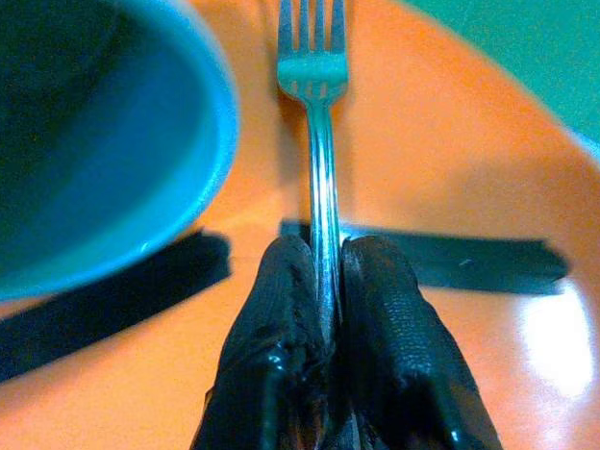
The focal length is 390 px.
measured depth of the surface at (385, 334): 6.3 centimeters
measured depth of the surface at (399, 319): 6.4 centimeters
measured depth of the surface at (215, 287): 11.1 centimeters
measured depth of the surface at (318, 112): 11.8 centimeters
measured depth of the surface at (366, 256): 8.1 centimeters
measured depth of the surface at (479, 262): 11.7 centimeters
